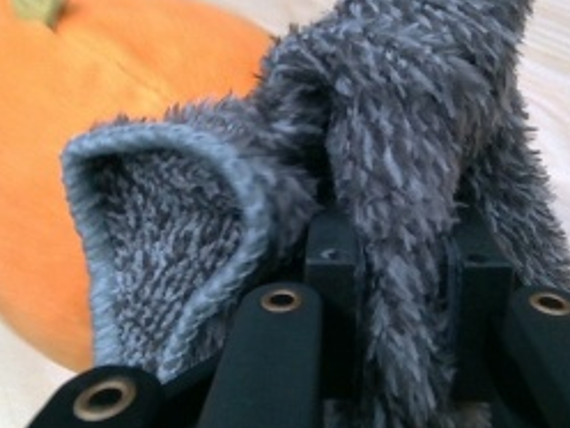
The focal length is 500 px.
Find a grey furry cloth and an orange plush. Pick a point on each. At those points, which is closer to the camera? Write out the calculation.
Grey furry cloth: pixel (380, 120), depth ≈ 7.9 cm
Orange plush: pixel (81, 51), depth ≈ 12.5 cm
Comparison: 7.9 < 12.5
Closer: grey furry cloth
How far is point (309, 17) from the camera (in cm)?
29.1
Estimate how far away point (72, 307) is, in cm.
11.0
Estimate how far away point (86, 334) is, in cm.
10.7
